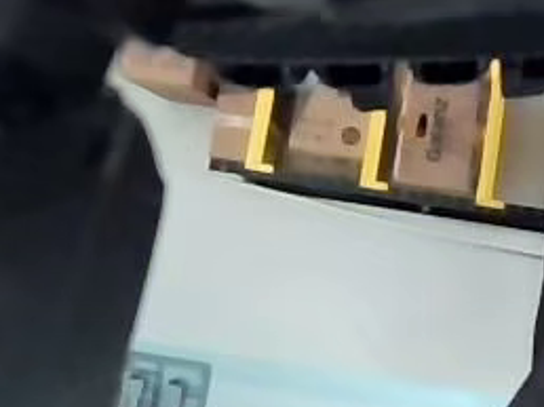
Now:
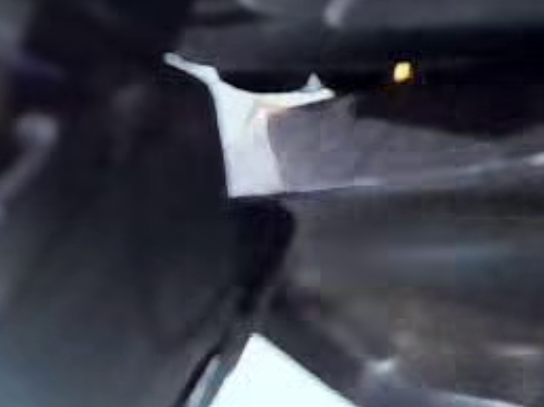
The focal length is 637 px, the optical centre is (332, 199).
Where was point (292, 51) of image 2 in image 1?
on the gripper
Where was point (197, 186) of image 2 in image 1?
moved
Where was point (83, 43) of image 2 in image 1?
moved
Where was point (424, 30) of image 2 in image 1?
on the gripper
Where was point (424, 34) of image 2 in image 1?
on the gripper
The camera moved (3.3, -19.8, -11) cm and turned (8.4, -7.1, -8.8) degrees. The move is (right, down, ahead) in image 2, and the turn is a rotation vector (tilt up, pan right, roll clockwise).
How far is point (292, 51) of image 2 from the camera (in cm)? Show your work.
Same point in image 1: it moves with the camera, so can't triangulate
Estimated depth: about 7.7 cm
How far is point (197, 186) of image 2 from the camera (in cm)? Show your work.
Same point in image 1: it moved, so can't triangulate
Estimated depth: about 7.7 cm
